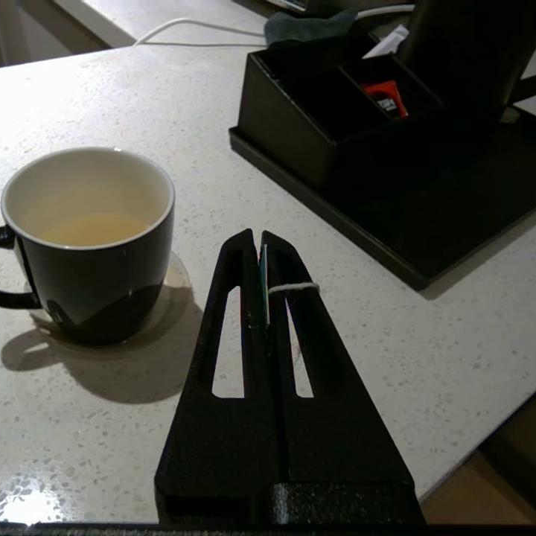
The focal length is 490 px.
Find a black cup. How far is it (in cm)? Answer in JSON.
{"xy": [87, 184], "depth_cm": 29.2}
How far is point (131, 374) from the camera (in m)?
0.292
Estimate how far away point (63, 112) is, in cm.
49.6
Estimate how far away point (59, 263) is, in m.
0.236
